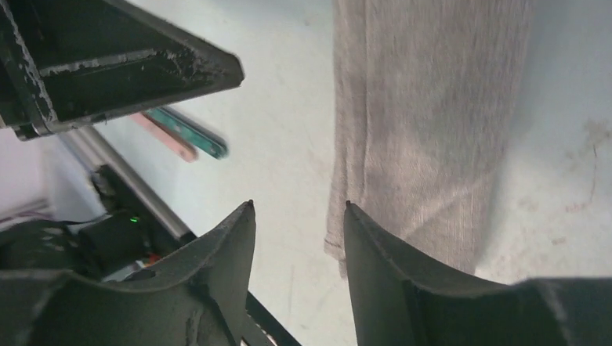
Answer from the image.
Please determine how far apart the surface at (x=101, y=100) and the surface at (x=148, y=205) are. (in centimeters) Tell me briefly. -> The distance separating the surface at (x=101, y=100) and the surface at (x=148, y=205) is roughly 26.4 centimeters.
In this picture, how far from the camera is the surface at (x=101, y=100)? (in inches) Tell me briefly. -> The camera sees the surface at (x=101, y=100) at a depth of 5.9 inches.
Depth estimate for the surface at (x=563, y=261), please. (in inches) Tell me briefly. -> From the viewpoint of this photo, the surface at (x=563, y=261) is 6.4 inches away.
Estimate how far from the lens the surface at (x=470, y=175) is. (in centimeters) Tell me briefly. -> The surface at (x=470, y=175) lies at roughly 15.5 centimeters from the camera.
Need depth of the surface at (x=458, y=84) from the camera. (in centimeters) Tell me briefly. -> The surface at (x=458, y=84) is at a depth of 14.5 centimeters.
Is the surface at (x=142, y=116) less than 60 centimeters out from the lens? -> Yes.
